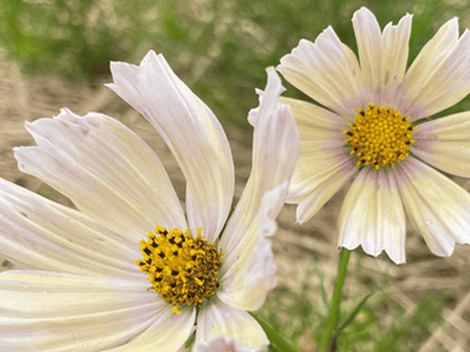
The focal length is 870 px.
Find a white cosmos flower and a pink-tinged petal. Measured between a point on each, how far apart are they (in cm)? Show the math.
White cosmos flower: pixel (396, 135), depth ≈ 20.8 cm
Pink-tinged petal: pixel (259, 203), depth ≈ 17.9 cm
Difference in the image plane ≈ 3.5 cm
Depth difference = 20.8 − 17.9 = 2.9 cm
Total distance = √(difference in the image plane² + depth difference²) = √(3.5² + 2.9²) = 4.5 cm
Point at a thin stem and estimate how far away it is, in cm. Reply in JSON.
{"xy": [335, 302], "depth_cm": 19.8}
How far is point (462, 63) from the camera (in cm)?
19.8
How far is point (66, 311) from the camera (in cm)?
18.3
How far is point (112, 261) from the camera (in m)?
0.20
